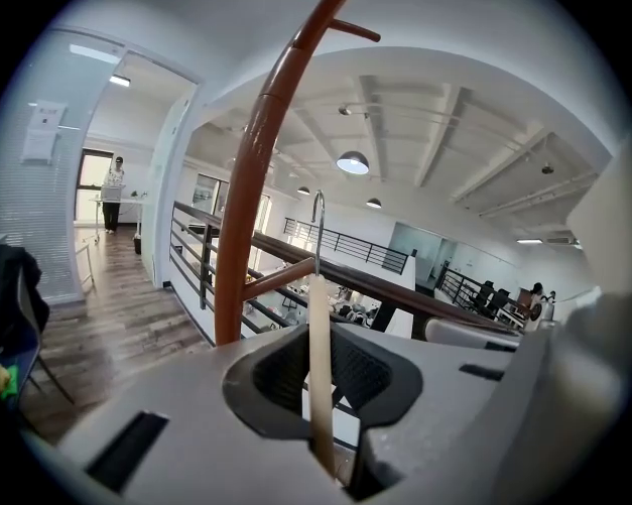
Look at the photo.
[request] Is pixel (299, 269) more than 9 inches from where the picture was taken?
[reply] nope
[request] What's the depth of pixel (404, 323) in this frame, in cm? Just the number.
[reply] 310.4
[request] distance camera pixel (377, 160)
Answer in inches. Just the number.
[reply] 162.4
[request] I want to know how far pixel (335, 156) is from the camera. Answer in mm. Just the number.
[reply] 4531
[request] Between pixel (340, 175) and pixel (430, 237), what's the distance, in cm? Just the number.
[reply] 454.5
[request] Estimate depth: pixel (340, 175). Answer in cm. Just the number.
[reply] 608.9
